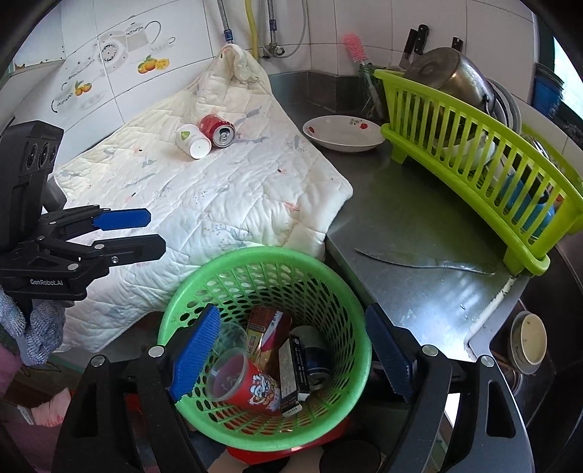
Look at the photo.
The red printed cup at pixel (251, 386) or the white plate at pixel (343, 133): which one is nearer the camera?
the red printed cup
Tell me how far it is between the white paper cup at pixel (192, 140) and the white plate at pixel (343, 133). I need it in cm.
33.9 cm
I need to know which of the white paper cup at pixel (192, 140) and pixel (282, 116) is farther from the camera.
pixel (282, 116)
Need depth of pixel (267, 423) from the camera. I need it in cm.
24.1 cm
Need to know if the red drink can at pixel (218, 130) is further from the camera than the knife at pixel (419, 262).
yes
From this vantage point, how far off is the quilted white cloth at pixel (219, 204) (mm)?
330 mm
